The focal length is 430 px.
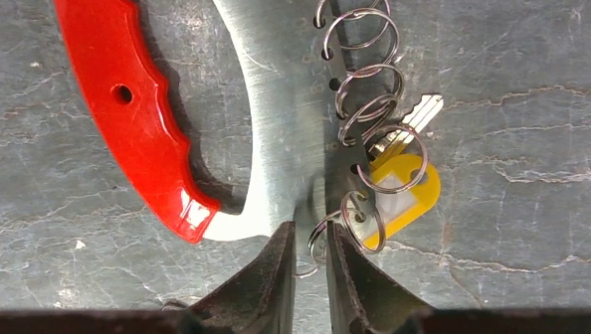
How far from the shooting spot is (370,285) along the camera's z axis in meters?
0.089

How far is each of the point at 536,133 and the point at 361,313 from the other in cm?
11.0

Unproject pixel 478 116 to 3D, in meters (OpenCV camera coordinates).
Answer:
(0.064, -0.017, 0.147)

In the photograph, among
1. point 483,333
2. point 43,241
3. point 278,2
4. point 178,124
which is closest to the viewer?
point 483,333

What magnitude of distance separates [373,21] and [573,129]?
0.261 feet

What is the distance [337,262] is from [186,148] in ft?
0.246

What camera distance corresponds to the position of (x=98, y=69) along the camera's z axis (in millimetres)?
146

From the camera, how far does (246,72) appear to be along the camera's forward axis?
147 millimetres

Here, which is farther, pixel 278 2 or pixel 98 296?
pixel 98 296

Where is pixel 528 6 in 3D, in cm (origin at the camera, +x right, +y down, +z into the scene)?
(7.4, -5.1, 13.3)

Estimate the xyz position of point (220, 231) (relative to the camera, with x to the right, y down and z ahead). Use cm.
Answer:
(-2.9, 2.5, 16.8)

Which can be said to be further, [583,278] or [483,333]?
[583,278]

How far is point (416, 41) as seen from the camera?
14.0cm

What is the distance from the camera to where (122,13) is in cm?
14.0

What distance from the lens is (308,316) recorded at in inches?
7.28

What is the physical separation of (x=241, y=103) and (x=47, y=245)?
0.106m

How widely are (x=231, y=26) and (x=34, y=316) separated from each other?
12.1 centimetres

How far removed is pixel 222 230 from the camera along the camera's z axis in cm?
16.7

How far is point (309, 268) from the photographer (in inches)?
6.91

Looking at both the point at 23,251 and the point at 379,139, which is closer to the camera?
the point at 379,139

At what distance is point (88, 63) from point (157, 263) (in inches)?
3.32

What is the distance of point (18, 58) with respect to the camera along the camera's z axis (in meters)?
0.156

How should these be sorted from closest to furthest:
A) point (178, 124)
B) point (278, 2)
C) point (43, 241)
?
point (278, 2) → point (178, 124) → point (43, 241)
